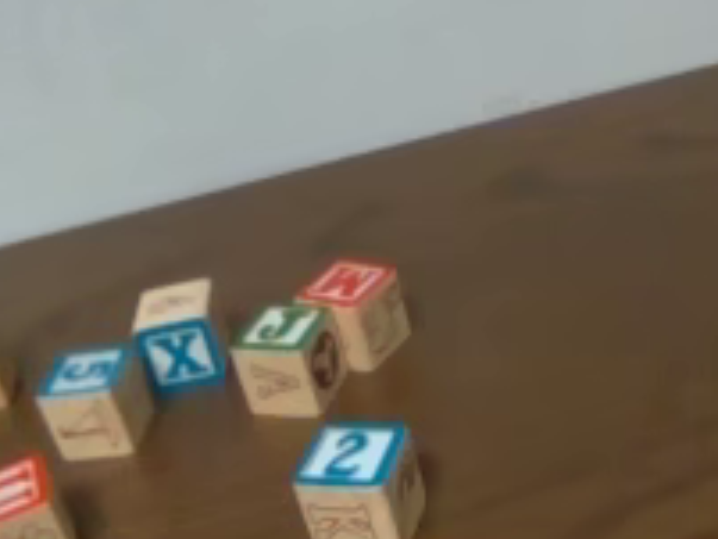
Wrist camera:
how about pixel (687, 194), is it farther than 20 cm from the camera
yes
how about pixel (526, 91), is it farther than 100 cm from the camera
no
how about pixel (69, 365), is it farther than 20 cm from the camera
yes
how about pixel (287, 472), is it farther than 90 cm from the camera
no
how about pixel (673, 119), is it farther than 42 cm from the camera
yes
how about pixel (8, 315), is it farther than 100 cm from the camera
no
